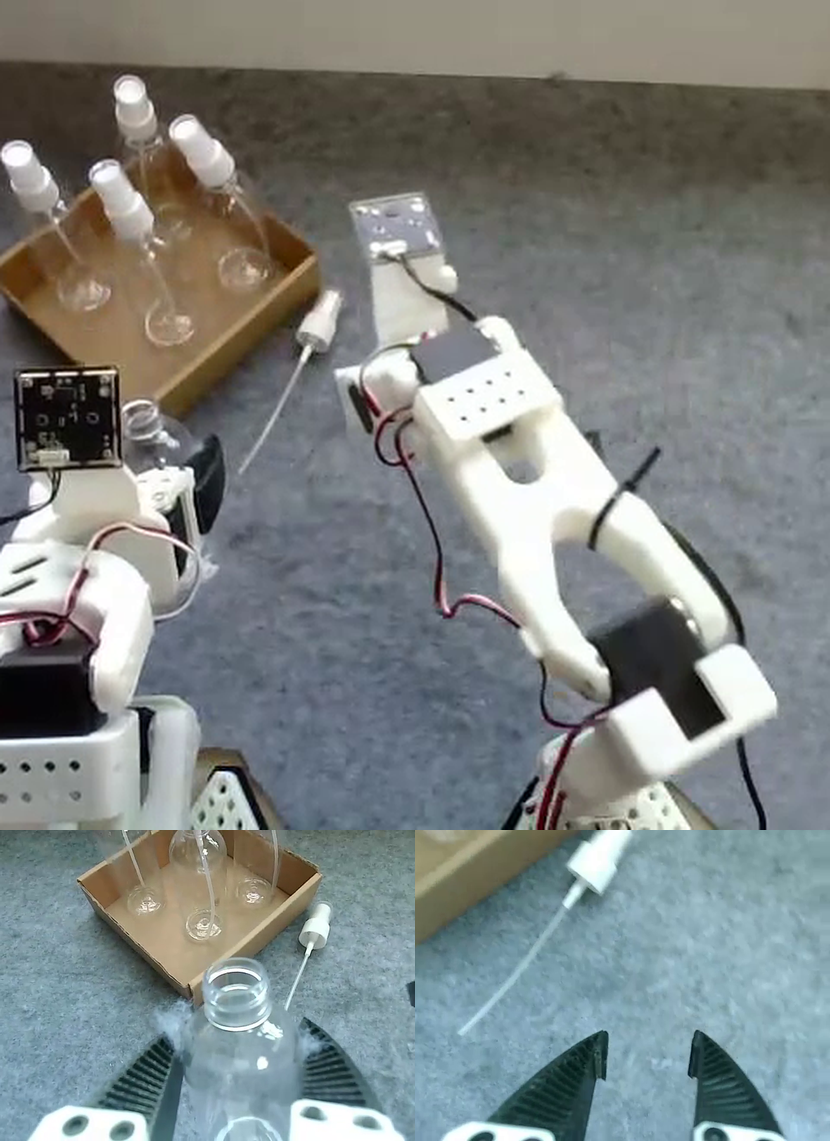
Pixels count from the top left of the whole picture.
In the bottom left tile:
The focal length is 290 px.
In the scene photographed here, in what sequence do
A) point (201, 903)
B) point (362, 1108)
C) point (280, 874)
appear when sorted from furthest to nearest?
1. point (280, 874)
2. point (201, 903)
3. point (362, 1108)

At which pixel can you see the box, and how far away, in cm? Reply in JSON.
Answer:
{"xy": [253, 946], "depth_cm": 23.7}

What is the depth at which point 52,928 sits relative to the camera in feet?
0.95

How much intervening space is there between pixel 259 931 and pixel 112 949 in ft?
0.45

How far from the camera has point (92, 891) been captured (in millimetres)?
271

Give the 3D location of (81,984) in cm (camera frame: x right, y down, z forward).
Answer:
(-11.1, -0.1, 25.9)

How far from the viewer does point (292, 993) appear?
24.2cm

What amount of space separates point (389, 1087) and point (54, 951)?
0.983 feet

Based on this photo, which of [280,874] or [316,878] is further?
[280,874]

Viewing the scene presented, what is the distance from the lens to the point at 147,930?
278 mm

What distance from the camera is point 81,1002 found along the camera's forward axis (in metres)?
0.25

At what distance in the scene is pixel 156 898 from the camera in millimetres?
293

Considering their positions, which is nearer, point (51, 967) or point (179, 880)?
point (179, 880)

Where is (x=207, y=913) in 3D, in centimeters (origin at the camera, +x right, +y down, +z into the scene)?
(0.0, -6.5, 27.0)

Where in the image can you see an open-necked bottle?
(235, 992)

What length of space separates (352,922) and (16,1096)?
315mm

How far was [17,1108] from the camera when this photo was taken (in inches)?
8.41

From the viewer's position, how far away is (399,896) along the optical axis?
0.28 m

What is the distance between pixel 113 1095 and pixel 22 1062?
0.19 metres
